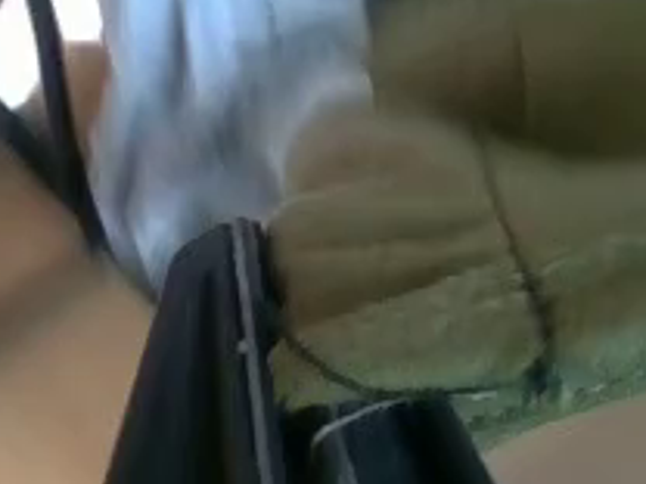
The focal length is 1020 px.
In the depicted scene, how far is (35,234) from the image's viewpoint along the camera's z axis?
87.8cm

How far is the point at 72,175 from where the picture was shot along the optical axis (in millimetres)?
887

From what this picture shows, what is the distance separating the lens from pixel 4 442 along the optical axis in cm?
77.4

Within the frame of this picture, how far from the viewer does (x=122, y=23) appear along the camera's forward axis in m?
0.431

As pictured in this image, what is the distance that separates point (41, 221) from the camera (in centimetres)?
88.4

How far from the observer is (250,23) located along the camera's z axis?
1.361ft

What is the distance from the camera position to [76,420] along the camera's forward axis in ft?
2.595
